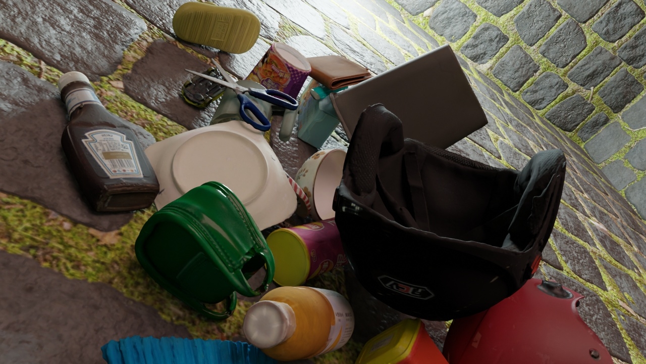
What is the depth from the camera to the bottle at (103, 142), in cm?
52.9
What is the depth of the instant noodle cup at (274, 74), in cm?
86.7
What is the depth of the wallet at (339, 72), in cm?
90.0
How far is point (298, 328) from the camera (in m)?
0.417
